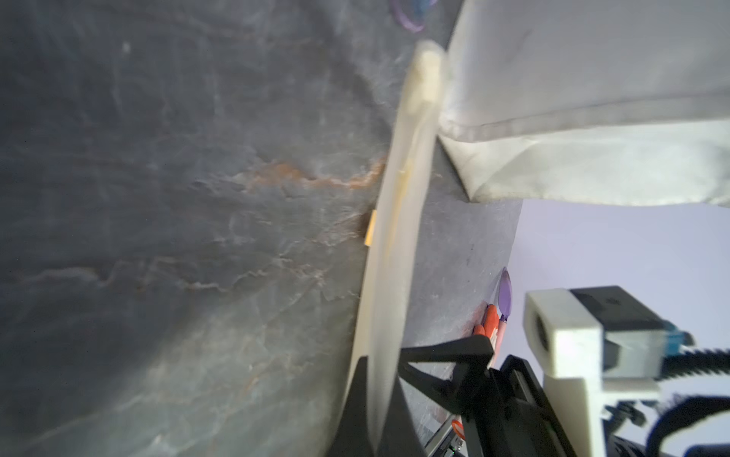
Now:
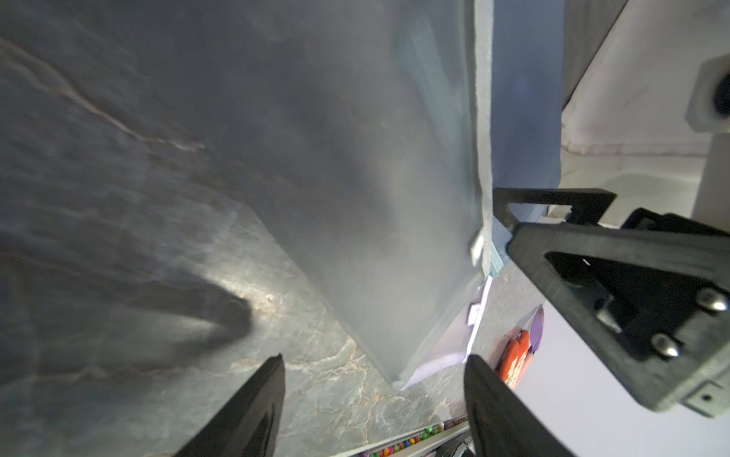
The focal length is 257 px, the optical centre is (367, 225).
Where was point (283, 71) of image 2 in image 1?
out of view
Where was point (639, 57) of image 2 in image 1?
out of view
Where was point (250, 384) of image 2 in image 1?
on the gripper
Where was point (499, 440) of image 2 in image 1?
on the gripper
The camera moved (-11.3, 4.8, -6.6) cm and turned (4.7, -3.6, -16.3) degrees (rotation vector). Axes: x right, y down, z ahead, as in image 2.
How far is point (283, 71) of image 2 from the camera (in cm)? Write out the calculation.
In image 1: out of view, so can't triangulate
Depth by eye ~ 7.9 cm
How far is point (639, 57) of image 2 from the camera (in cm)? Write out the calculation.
In image 1: out of view, so can't triangulate
Depth by eye ~ 25.2 cm
